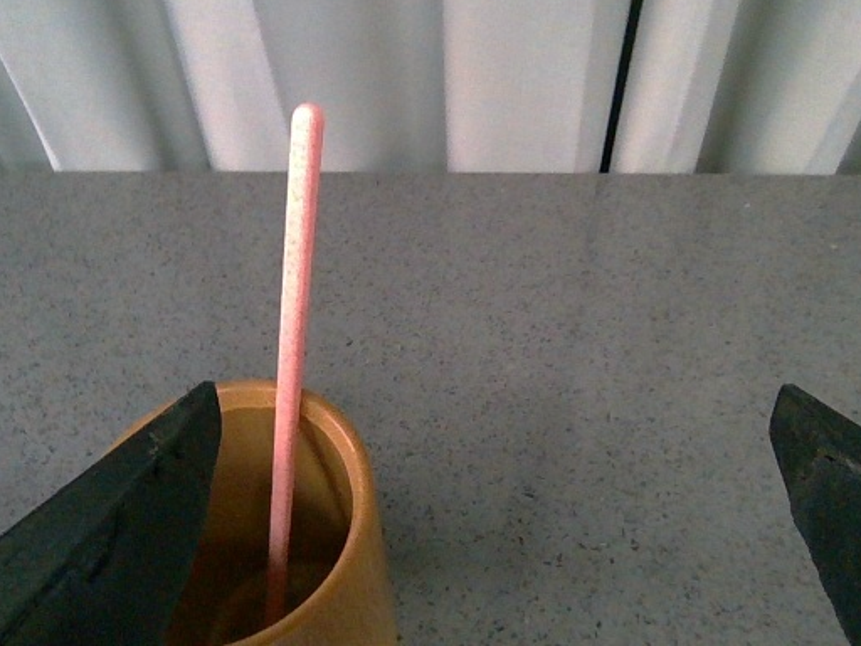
**Please estimate how far the chopstick lies ahead of the gripper tips along its pointing axis. Roughly is fine.**
81 mm.

**How much lateral travel brings the tool tip in line with the chopstick? Roughly is fine.**
48 mm left.

